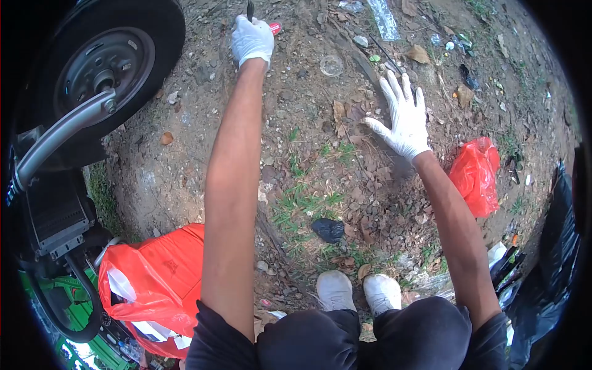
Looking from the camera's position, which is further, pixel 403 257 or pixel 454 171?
pixel 403 257

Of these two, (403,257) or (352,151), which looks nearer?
(352,151)

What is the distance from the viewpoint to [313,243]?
1.692ft

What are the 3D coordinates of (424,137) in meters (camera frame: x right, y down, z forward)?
(0.284, -0.119, 0.348)

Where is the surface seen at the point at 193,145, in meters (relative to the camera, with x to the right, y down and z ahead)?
(-0.315, -0.134, 0.493)

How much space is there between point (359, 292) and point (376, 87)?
626 millimetres

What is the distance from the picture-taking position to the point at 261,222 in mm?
513

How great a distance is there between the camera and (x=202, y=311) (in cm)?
16.0

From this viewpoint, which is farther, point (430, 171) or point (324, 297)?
point (324, 297)

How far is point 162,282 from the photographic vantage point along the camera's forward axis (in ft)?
1.124

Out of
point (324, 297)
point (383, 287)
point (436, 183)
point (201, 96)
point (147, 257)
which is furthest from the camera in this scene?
point (324, 297)

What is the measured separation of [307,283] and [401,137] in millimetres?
511

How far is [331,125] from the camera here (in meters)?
0.406

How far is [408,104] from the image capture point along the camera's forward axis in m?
0.331

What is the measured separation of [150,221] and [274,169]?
734 mm

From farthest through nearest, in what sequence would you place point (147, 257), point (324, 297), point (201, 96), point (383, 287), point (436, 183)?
point (324, 297) > point (383, 287) > point (201, 96) > point (147, 257) > point (436, 183)

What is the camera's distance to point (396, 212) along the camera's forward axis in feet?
1.453

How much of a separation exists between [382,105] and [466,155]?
252mm

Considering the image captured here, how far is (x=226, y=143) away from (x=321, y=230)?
323 millimetres

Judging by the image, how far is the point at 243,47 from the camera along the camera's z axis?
260 millimetres

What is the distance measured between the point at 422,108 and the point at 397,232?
1.075ft

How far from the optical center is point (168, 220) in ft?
2.158

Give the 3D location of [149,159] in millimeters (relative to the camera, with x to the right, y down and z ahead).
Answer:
(-579, -118, 559)
